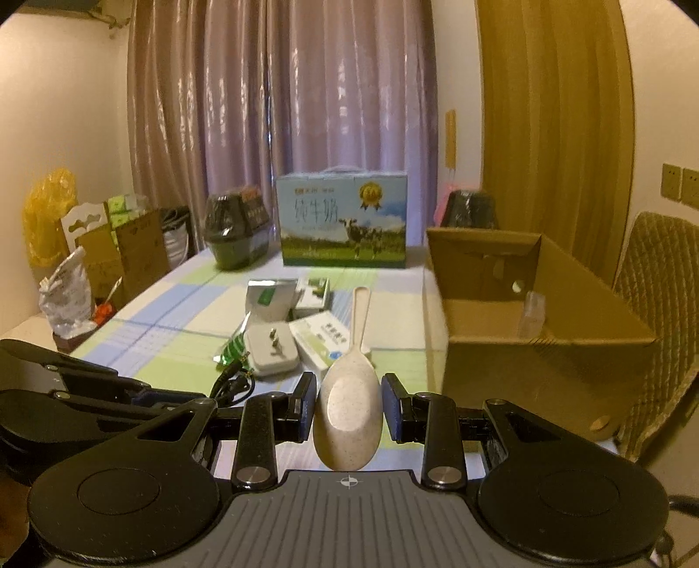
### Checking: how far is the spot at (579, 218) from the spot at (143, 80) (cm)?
231.0

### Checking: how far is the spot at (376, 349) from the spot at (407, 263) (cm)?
32.7

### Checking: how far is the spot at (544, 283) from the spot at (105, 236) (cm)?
144.2

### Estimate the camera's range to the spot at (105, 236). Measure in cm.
103.6

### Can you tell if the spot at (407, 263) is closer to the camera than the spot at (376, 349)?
No.

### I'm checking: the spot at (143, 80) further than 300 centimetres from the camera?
No.

